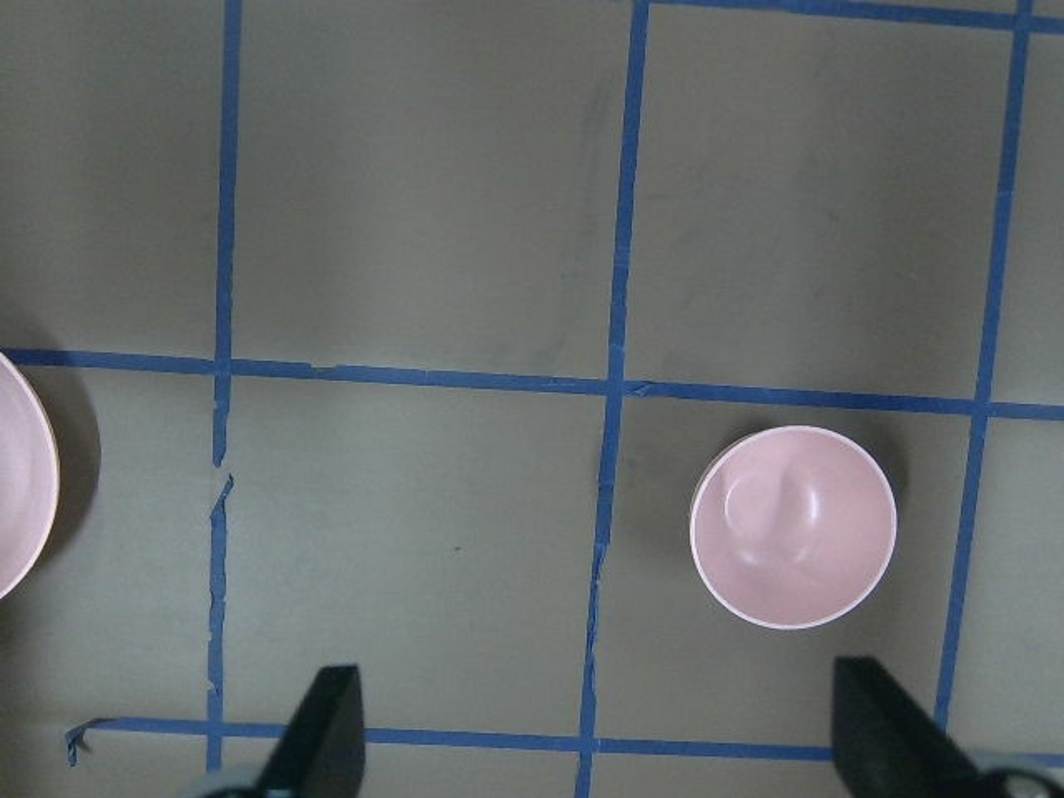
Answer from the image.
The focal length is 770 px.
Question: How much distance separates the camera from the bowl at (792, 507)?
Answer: Its depth is about 49.5cm.

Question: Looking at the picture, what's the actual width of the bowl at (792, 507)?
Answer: About 11.7cm, judging by the image.

